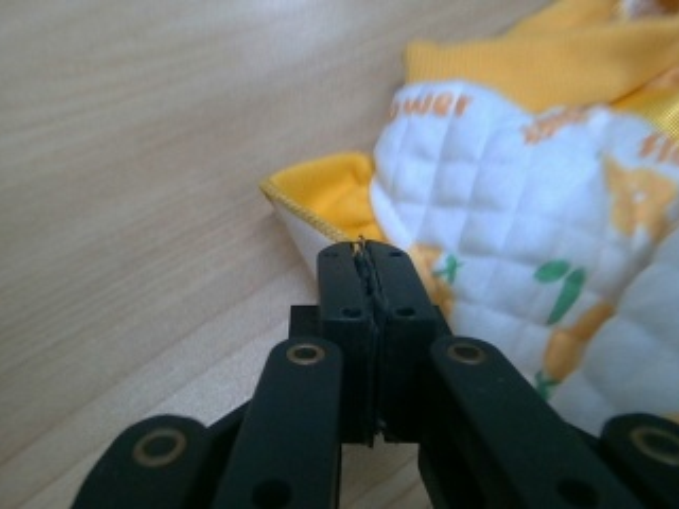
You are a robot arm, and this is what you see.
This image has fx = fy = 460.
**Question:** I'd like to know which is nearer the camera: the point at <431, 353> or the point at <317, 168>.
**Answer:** the point at <431, 353>

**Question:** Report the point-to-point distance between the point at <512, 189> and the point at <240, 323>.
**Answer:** ~7.4 cm

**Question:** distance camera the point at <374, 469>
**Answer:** ~10.7 cm

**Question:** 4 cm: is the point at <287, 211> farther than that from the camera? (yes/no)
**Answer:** yes

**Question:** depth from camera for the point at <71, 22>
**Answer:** ~15.6 cm

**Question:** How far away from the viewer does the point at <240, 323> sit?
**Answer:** ~11.8 cm

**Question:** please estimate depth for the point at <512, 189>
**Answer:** ~11.1 cm

